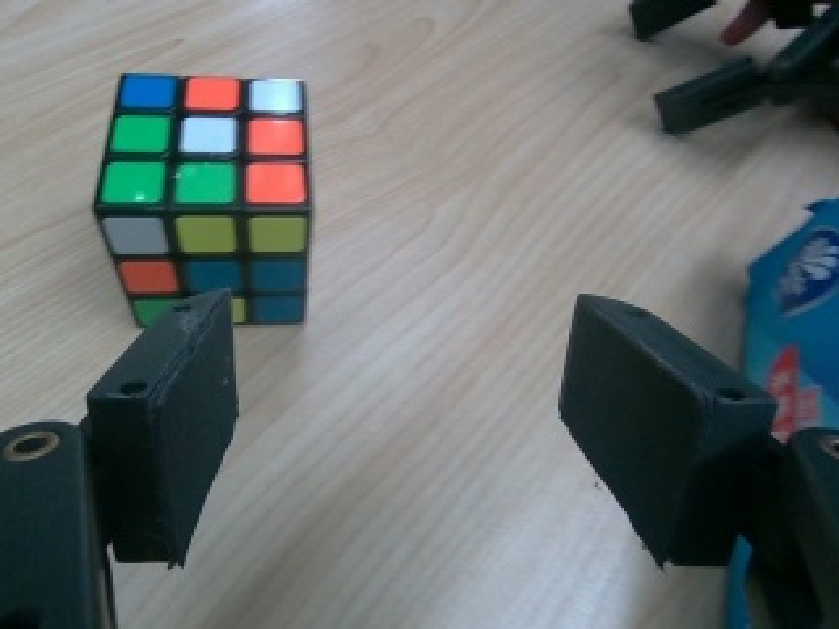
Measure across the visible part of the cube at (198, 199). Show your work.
Real size ≈ 5.3 cm
Endpoints: (98, 199), (310, 199)
Size in the image = 310 − 98 = 212 px
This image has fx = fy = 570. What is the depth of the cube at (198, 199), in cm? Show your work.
Distance = focal length × real size ÷ size in the image = 570 × 5.3 ÷ 212 = 14.2 cm
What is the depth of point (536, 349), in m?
0.201
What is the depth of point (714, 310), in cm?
22.0
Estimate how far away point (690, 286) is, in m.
0.225
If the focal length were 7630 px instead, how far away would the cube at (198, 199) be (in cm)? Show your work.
Distance = focal length × real size ÷ size in the image = 7630 × 5.3 ÷ 212 = 190.8 cm
